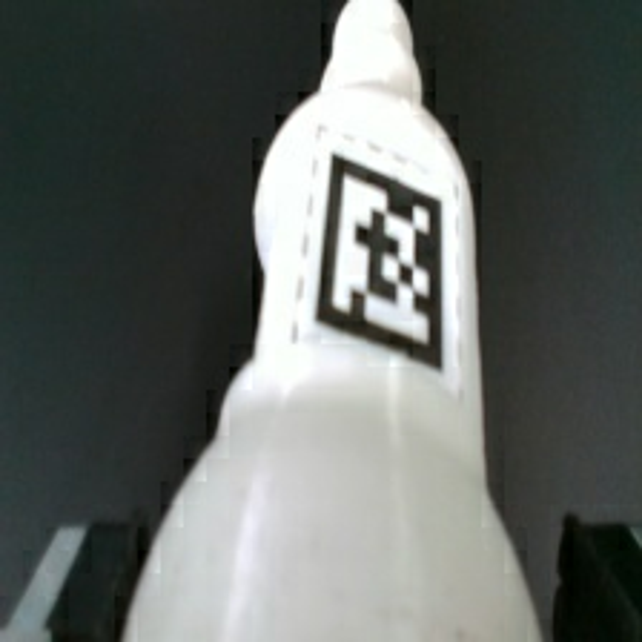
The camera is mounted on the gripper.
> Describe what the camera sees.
A smooth, glossy white object with rounded bulges narrows toward the top of the view, and a square-patterned black and white marker is fixed to it. The background is plain and dark, and parts of what look like gripper fingers show in the two lower corners.
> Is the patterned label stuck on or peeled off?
Stuck on
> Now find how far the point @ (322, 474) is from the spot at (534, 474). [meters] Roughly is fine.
0.07 meters
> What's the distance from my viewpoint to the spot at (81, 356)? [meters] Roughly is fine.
0.11 meters
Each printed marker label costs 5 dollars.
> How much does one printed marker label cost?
One printed marker label costs 5 dollars.
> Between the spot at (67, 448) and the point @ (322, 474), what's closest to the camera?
the point @ (322, 474)
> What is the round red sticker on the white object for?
The sticker on the white object isn't round or red; it is a four-sided label with a black and white pattern.
